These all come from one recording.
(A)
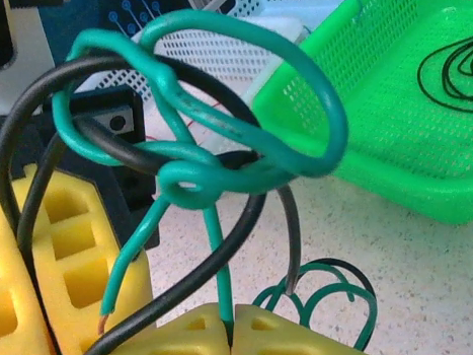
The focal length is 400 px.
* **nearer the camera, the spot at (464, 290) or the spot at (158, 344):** the spot at (158, 344)
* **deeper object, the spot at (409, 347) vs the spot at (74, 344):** the spot at (409, 347)
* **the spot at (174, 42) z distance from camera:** 65.9 centimetres
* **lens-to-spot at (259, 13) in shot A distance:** 77.1 centimetres
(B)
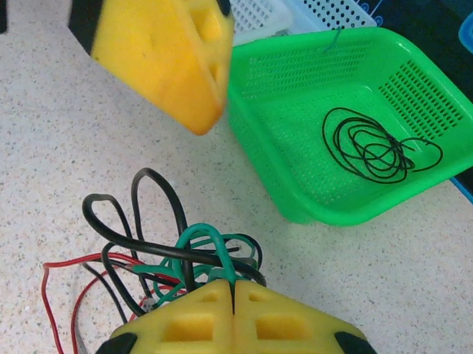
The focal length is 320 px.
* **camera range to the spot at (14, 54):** 42.1 centimetres
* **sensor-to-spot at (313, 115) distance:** 51.4 centimetres
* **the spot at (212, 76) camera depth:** 9.7 centimetres
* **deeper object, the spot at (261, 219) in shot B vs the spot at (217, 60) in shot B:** the spot at (261, 219) in shot B
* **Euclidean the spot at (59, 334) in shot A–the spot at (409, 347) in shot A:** 29.5 centimetres
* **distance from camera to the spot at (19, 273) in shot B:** 29.7 centimetres
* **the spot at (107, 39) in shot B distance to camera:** 11.3 centimetres
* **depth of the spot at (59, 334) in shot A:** 8.2 centimetres
